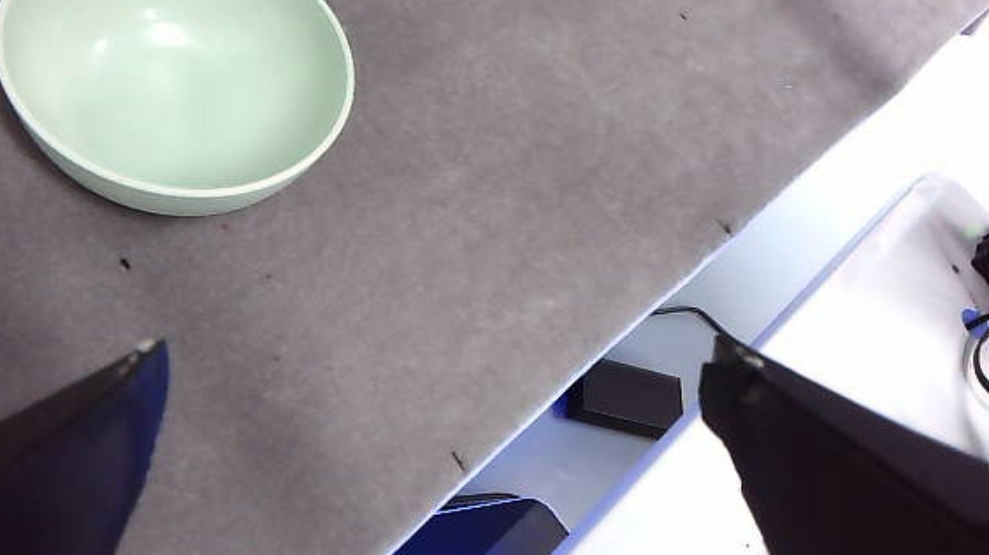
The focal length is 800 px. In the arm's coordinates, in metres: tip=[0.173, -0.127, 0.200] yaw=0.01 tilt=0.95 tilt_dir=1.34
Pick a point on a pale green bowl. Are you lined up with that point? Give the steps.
Pale green bowl: pixel (171, 62)
Going straight down, the gripper lands at: (266, 551)
Offset right in the image ≈ -0.069 m
Offset up in the image ≈ 0.206 m
Image right, in the arm's axes = (cos(yaw), sin(yaw)) = (cos(0.01), sin(0.01)) = (1.000, 0.010)
Image up, in the arm's axes = (-sin(yaw), cos(yaw)) = (-0.010, 1.000)
Move = offset right × image right + offset up × image up = -0.069 × (1.000, 0.010) + 0.206 × (-0.010, 1.000) = (-0.071, 0.205) m
Goal = tip + move = (0.173, -0.127) + (-0.071, 0.205) = (0.102, 0.078) m
Distance to move = √((-0.071)² + 0.205²) = 0.217 m
Lined up (within 0.02 m)? 0.217 ≥ 0.02, so no
